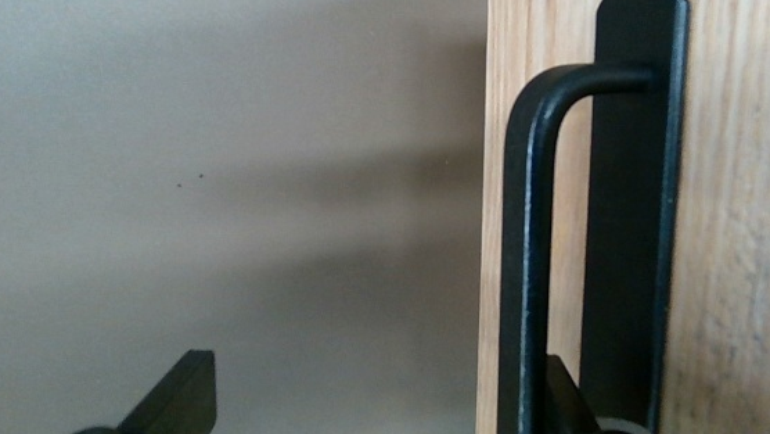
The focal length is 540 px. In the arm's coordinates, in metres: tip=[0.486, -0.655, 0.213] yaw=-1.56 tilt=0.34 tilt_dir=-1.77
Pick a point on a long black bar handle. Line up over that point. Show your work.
Long black bar handle: pixel (531, 264)
Going straight down, the gripper lands at: (286, 173)
Error right in the picture ≈ 0.031 m
Error up in the picture ≈ 0.034 m, ignoring height (the point only appears below the landing spot because of the viewpoint)
Picture right, in the arm's axes = (cos(yaw), sin(yaw)) = (cos(-1.56), sin(-1.56)) = (0.011, -1.000)
Picture up, in the arm's axes = (-sin(yaw), cos(yaw)) = (1.000, 0.011)
Move = error right · picture right + error up · picture up = 0.031 · (0.011, -1.000) + 0.034 · (1.000, 0.011) = (0.034, -0.031) m
Target = tip + move = (0.486, -0.655) + (0.034, -0.031) = (0.520, -0.686) m
Length of the move = √(0.034² + (-0.031)²) = 0.046 m
Lined up already (within 0.02 m)? 0.046 ≥ 0.02, so no
